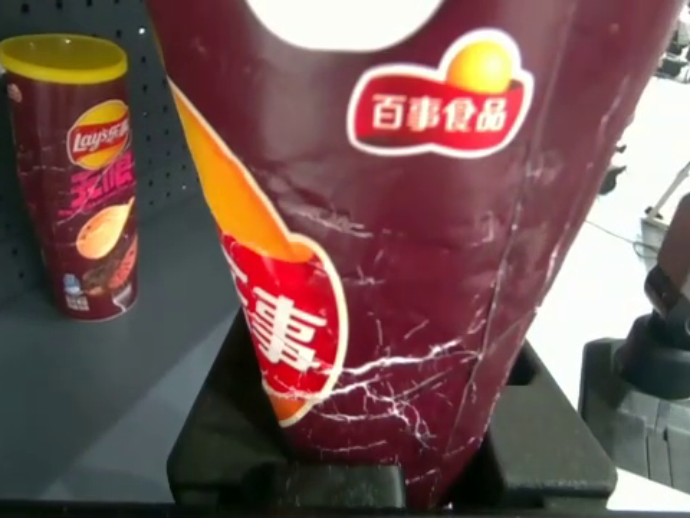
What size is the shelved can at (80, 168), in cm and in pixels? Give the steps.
Actual size ≈ 20.5 cm
Edge pixels: (58, 35), (105, 318)
Size in pixels = sqrt((105 - 58)^2 + (318 - 35)^2) = 287 px
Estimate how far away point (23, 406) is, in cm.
31.4
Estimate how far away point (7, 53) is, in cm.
26.9
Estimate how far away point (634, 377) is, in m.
0.44
